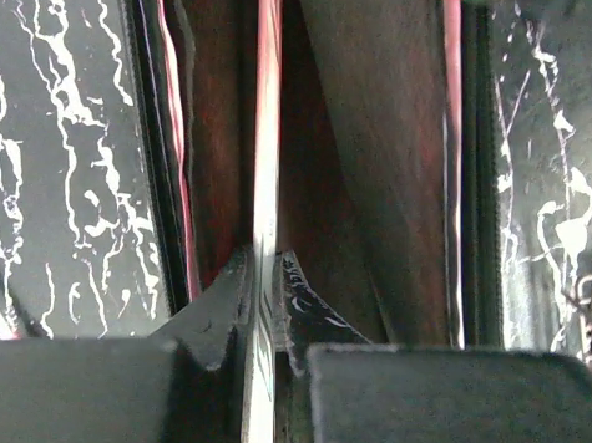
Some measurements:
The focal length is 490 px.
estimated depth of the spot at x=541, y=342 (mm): 281
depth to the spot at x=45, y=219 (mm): 319
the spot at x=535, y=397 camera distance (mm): 33
